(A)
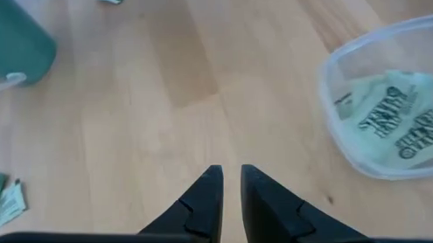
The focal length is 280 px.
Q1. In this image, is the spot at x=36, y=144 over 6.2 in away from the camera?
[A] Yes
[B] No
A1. A

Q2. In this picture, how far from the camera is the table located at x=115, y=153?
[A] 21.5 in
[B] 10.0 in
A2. B

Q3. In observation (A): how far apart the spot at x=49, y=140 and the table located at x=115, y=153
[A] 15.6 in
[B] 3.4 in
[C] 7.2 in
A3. B

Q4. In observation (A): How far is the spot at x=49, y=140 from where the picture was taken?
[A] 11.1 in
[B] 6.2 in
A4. A

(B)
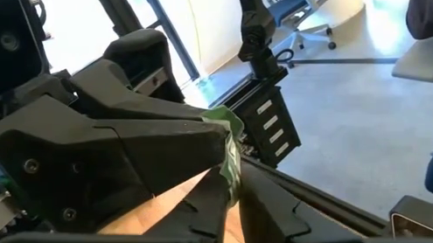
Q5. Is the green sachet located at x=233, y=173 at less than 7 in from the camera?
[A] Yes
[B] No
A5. A

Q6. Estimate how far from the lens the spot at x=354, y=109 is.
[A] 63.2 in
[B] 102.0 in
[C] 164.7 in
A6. A

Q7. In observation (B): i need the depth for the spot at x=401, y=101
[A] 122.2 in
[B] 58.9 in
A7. B

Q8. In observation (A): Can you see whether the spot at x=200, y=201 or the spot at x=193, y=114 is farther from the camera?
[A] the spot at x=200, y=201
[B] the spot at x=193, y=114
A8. B

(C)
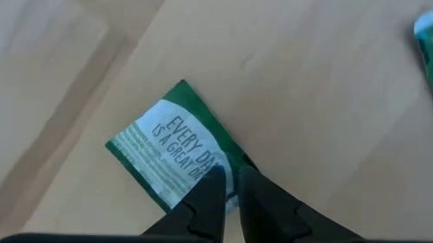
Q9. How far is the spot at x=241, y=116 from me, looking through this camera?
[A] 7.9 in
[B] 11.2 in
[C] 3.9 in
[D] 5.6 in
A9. C

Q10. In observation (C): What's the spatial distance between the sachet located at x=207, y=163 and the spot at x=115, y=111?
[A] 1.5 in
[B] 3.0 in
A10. A

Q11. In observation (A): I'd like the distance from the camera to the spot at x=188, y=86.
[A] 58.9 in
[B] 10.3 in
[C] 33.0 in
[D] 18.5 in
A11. B

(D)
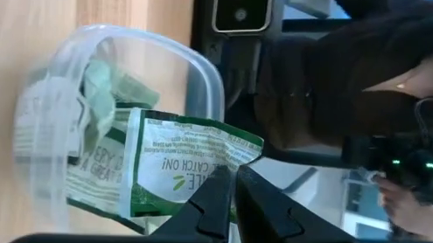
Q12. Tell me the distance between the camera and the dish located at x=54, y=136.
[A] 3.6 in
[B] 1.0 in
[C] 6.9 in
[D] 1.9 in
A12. A

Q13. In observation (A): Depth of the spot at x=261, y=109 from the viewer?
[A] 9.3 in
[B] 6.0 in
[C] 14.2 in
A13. A

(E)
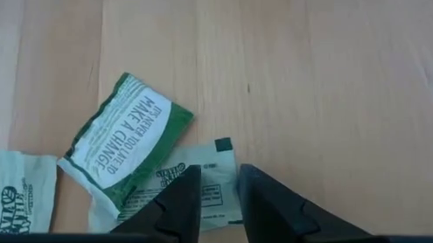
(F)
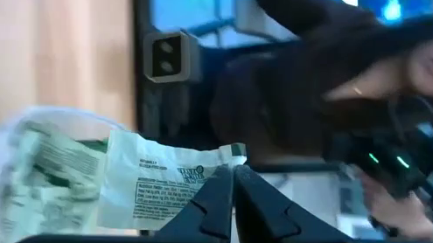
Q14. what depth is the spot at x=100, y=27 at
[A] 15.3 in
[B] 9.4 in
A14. B

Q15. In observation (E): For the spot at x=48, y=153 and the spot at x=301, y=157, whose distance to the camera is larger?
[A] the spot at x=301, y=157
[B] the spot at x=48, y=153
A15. B

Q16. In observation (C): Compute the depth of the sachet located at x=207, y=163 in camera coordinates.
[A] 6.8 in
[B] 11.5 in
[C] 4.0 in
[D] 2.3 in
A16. C

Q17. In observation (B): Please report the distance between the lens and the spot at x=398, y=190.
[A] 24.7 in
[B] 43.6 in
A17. B

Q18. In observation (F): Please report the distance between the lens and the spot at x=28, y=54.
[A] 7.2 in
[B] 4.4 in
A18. A

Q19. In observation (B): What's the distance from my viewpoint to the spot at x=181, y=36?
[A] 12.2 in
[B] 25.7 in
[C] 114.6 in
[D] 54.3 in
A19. C

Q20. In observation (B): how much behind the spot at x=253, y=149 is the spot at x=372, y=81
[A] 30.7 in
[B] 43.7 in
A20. B

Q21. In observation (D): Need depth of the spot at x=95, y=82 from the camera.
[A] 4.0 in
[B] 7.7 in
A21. A

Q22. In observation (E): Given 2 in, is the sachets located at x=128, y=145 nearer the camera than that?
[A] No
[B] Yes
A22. A

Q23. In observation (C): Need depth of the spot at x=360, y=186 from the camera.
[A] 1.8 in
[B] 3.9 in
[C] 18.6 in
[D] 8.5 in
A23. B

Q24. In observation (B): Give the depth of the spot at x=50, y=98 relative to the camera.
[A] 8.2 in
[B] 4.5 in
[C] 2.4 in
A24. B

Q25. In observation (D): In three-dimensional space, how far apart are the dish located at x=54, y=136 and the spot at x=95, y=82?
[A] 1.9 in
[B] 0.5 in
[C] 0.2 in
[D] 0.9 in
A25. D

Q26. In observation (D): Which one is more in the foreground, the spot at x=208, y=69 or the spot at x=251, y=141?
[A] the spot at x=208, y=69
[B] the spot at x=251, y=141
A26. B

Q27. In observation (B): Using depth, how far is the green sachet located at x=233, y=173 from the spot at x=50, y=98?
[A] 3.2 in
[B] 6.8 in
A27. A

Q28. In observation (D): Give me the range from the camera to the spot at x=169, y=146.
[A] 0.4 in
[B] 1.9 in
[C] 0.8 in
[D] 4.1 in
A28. D

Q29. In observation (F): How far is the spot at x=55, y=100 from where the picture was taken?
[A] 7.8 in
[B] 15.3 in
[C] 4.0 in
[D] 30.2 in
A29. A

